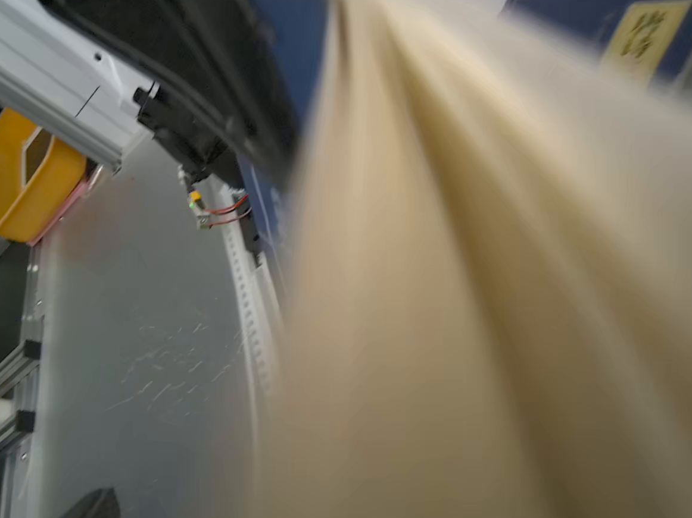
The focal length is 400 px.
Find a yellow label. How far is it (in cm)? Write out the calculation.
Pixel: (650, 24)
Edge pixels: (622, 19), (670, 44)
Size in pixels = √((670 - 622)² + (44 - 19)²) = 54 px
Real size ≈ 3.3 cm
Depth = focal length × real size / size in pixels = 400 × 3.3 / 54 = 24.4 cm
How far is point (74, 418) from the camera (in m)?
0.521
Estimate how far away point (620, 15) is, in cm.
25.7
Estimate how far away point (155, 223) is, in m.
0.559
